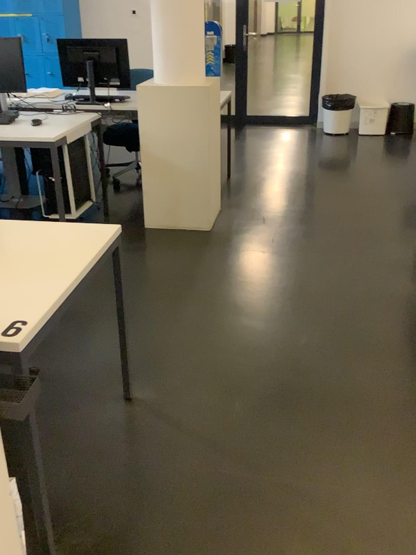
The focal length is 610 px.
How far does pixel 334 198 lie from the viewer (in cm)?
461

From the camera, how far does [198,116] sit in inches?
149

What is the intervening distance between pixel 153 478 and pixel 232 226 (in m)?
2.37

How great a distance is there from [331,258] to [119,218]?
158 cm

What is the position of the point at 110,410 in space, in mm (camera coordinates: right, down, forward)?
(-372, 508, 2330)

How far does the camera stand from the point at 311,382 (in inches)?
98.3

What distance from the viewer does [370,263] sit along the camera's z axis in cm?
352

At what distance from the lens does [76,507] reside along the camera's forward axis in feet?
6.25

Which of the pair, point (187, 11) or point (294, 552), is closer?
point (294, 552)

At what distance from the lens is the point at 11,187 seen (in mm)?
4519

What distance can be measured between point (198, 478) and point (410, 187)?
3.57 meters

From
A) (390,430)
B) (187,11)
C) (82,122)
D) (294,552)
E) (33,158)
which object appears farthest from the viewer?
(33,158)

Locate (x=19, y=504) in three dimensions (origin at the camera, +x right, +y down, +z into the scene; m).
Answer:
(-0.56, 0.67, 1.83)

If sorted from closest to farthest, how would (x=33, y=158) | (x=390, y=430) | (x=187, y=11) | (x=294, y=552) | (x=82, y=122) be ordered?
(x=294, y=552), (x=390, y=430), (x=187, y=11), (x=82, y=122), (x=33, y=158)

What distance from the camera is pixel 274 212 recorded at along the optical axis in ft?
14.3

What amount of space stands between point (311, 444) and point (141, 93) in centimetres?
254

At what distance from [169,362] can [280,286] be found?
3.00ft

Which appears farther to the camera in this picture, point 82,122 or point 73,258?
point 82,122

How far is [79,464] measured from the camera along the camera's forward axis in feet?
6.78

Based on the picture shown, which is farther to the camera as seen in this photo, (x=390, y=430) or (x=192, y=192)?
(x=192, y=192)

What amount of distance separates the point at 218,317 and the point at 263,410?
750mm

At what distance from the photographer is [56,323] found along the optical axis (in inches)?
114

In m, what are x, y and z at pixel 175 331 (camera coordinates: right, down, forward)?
(-0.15, 0.26, 2.89)
